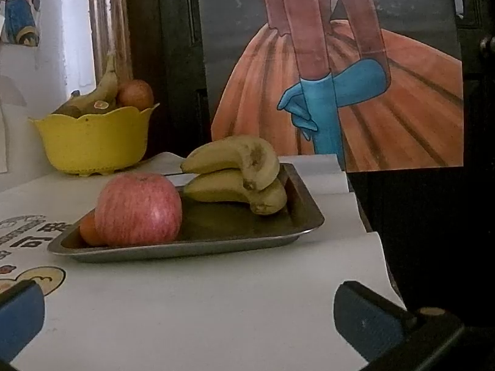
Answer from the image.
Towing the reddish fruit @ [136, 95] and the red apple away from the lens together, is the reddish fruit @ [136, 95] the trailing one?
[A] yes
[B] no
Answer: B
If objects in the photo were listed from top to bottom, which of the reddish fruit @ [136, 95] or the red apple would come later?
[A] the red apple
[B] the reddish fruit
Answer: A
